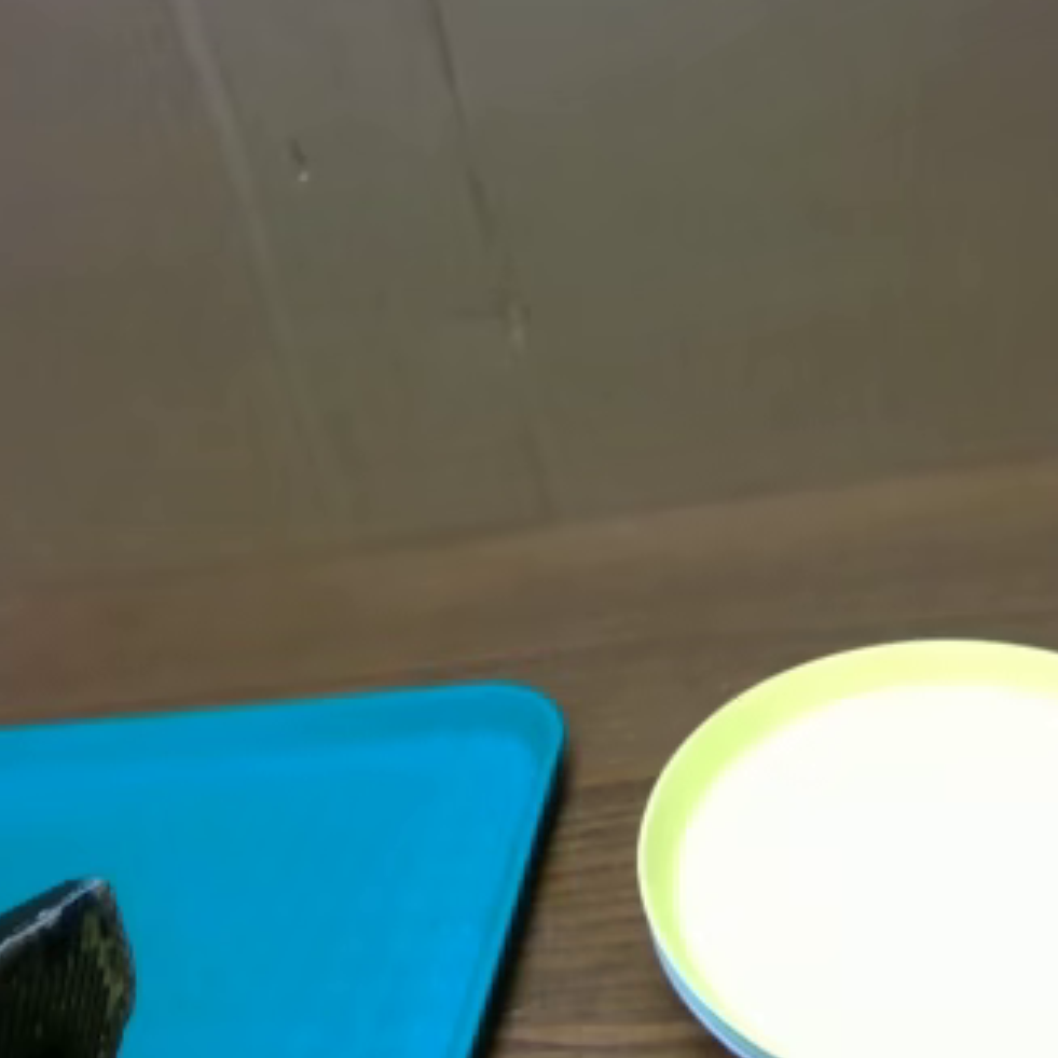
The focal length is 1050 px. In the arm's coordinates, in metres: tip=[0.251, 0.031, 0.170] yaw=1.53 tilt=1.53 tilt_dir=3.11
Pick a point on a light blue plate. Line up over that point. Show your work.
Light blue plate: at (305, 833)
Going straight down, the gripper lands: below the picture
Gap right in the picture ≈ -0.168 m
Gap up in the picture ≈ 0.253 m
Picture right, in the arm's axes = (cos(yaw), sin(yaw)) = (cos(1.53), sin(1.53)) = (0.041, 0.999)
Picture up, in the arm's axes = (-sin(yaw), cos(yaw)) = (-0.999, 0.041)
Move = gap right * picture right + gap up * picture up = -0.168 * (0.041, 0.999) + 0.253 * (-0.999, 0.041) = (-0.260, -0.157) m
New position = tip + move = (0.251, 0.031) + (-0.260, -0.157) = (-0.009, -0.126) m
Distance to move = sqrt((-0.260)^2 + (-0.157)^2) = 0.304 m
Lined up before moving (within 0.02 m)? 0.304 >= 0.02, so no
